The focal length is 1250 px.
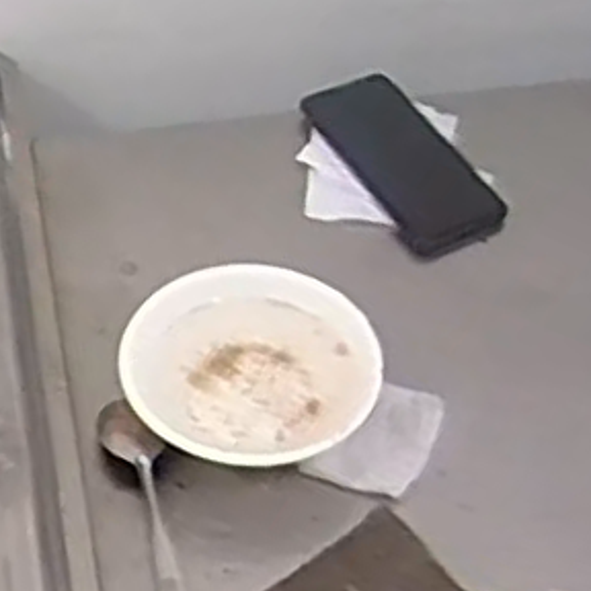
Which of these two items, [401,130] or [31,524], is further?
[401,130]

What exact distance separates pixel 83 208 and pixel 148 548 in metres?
0.246

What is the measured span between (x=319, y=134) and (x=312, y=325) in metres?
0.204

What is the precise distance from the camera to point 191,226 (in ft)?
2.736

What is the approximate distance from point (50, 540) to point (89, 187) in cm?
26.6

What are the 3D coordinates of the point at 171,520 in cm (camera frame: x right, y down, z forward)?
(-6.8, 12.3, 68.4)

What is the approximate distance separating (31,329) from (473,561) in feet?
0.927

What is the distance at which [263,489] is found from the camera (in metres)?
0.702

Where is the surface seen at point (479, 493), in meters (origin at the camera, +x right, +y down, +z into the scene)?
(0.105, 0.113, 0.715)

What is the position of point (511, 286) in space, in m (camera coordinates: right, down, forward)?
(0.144, -0.006, 0.830)

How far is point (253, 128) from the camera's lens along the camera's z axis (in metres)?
0.931

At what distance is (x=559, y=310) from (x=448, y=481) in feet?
0.546

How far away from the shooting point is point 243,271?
0.759 meters

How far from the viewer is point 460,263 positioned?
0.839 metres

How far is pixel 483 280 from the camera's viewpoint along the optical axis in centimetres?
82.9

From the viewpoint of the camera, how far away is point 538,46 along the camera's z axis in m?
1.018

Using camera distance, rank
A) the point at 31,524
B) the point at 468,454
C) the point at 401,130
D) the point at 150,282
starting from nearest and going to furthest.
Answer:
the point at 31,524 < the point at 468,454 < the point at 150,282 < the point at 401,130

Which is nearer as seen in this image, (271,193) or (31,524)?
(31,524)

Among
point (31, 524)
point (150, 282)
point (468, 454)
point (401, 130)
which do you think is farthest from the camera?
point (401, 130)

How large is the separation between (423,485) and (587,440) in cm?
11.5

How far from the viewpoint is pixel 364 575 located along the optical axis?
26.36 inches

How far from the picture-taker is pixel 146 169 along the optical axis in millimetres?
862

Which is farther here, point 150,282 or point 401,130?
point 401,130
